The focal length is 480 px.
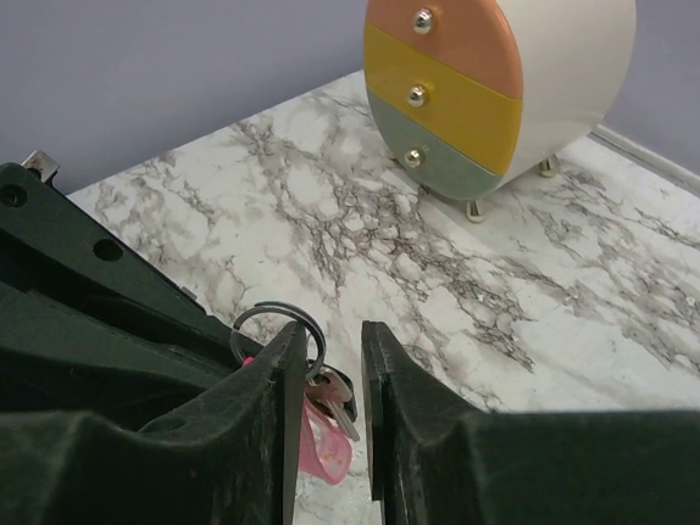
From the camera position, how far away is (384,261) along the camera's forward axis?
1.735ft

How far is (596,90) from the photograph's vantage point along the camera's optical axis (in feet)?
1.545

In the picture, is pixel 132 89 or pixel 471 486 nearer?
pixel 471 486

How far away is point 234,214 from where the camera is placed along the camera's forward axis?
0.597m

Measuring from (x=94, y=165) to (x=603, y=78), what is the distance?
65.6 cm

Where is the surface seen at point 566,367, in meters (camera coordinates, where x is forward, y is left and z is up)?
(0.431, -0.197, -0.095)

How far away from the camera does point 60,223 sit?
0.524ft

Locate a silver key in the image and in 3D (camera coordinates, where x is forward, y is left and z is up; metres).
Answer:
(339, 396), at (0.164, 0.004, -0.046)

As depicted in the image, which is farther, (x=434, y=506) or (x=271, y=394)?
(x=271, y=394)

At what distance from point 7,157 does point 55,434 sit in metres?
0.740

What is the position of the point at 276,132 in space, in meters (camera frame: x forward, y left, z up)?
(0.705, 0.108, 0.190)

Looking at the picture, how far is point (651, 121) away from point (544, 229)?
0.751 ft

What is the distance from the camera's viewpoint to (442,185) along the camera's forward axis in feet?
1.796

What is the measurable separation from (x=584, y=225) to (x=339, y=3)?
1.682ft

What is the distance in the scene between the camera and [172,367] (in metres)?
0.151

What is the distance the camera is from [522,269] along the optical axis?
0.507 m

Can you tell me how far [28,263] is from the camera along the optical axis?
0.155m

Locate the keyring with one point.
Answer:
[277, 313]

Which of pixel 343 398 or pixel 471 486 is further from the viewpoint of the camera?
pixel 343 398
